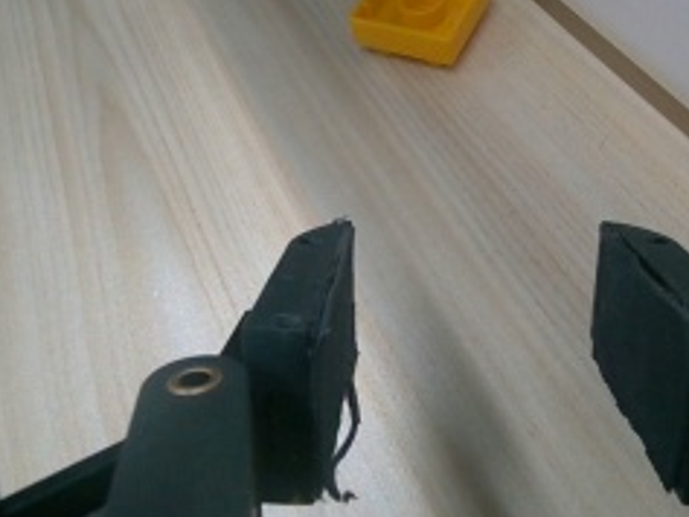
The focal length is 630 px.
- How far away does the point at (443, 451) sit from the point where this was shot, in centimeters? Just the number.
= 12.6
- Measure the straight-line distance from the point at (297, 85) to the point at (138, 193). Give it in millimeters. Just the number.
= 54
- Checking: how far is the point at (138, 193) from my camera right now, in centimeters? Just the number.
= 18.0
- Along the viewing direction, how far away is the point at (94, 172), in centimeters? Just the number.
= 18.8
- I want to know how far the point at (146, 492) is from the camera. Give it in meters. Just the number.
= 0.055
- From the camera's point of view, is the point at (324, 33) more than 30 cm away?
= no
